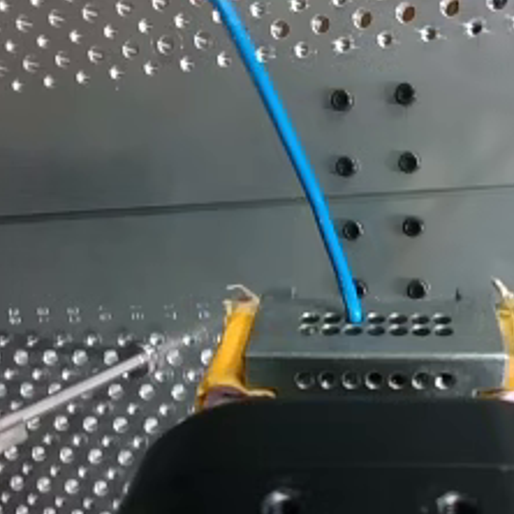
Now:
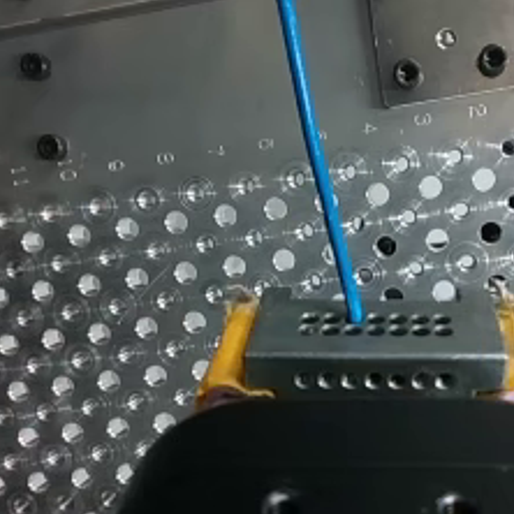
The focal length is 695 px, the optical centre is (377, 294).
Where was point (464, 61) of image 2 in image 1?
out of view
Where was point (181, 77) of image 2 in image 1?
out of view
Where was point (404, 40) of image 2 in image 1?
out of view
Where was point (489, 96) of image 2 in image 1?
out of view
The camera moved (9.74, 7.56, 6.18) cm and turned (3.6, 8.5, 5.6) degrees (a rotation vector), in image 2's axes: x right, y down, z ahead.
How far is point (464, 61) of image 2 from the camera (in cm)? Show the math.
In image 1: out of view, so can't triangulate
Depth ~ 25.2 cm
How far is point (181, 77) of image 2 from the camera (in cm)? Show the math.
In image 1: out of view, so can't triangulate
Depth ~ 26.6 cm
